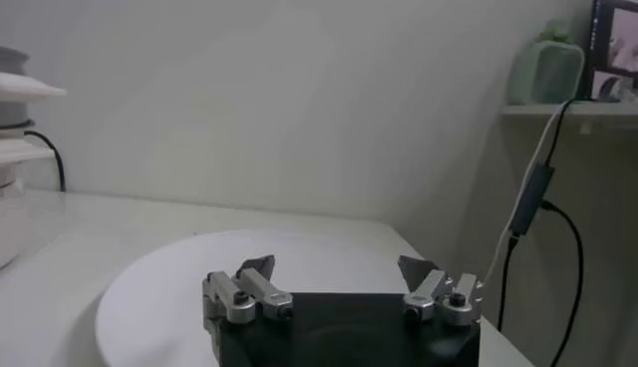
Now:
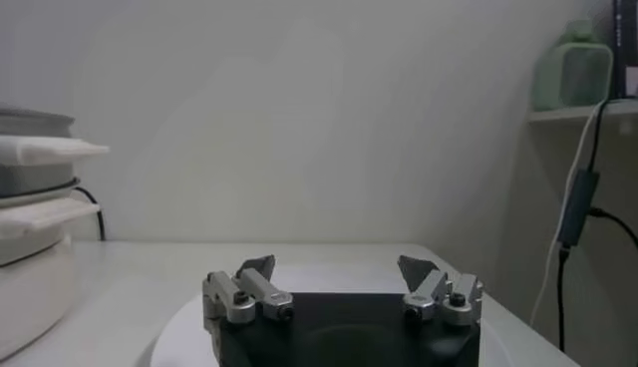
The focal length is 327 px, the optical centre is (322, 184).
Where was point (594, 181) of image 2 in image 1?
[549, 175]
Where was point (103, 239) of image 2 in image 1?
[62, 190]
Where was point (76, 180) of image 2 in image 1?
[30, 122]
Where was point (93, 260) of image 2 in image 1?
[48, 209]
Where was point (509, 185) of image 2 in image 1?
[474, 173]
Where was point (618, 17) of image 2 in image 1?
[595, 21]
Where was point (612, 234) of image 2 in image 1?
[558, 227]
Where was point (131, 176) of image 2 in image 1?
[94, 125]
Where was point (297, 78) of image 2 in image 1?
[278, 42]
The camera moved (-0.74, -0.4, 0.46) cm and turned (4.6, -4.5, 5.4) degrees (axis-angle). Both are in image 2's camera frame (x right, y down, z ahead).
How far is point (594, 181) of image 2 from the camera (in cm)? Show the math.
In image 1: (549, 175)
Lens distortion: small
Without the rotation = (549, 175) rotated by (-4.6, 4.5, -5.4) degrees = (588, 178)
Shift in x = 588 - 594 = -6 px, too small to triangulate
Depth ≈ 51.0 cm
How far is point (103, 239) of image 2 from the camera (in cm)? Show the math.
In image 1: (62, 190)
Lens distortion: small
Without the rotation = (62, 190) rotated by (-4.6, 4.5, -5.4) degrees = (103, 237)
Shift in y = 237 - 239 = -2 px, too small to triangulate
Depth ≈ 61.3 cm
